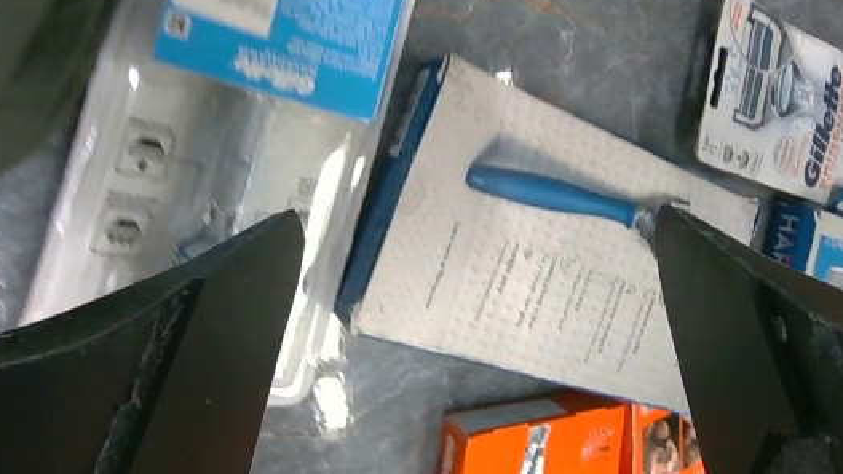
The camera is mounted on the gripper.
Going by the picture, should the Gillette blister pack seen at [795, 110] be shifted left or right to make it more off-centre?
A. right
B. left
A
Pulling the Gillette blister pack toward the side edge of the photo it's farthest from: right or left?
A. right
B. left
B
